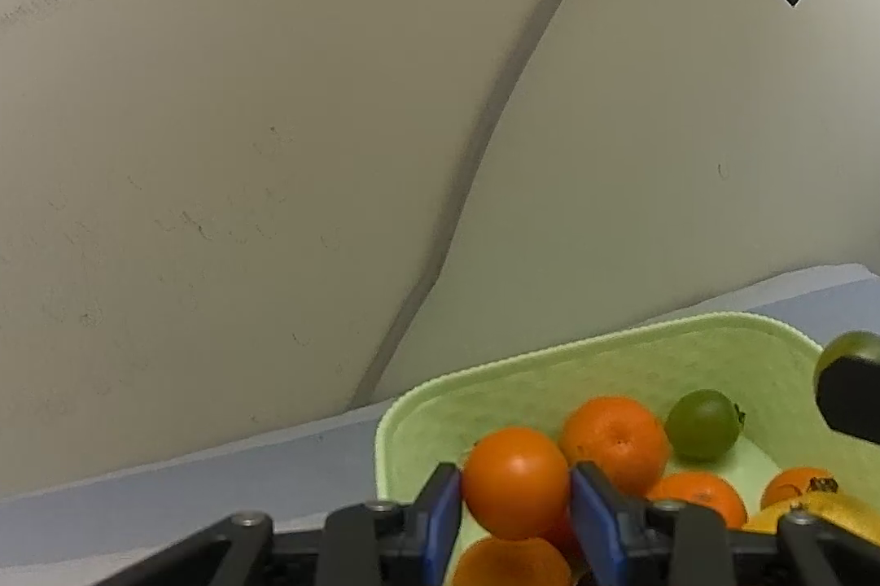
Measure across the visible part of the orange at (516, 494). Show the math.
True size: about 2.7 cm
Endpoints: (516, 426), (516, 540)
Apparent size = 540 - 426 = 114 px
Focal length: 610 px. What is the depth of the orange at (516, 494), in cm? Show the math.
Distance = focal length * true size / apparent size = 610 * 2.7 / 114 = 14.4 cm
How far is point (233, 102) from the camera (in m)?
0.23
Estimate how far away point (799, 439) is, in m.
0.23
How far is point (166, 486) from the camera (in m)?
0.27
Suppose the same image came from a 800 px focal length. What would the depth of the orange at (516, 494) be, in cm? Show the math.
Distance = focal length * true size / apparent size = 800 * 2.7 / 114 = 18.9 cm
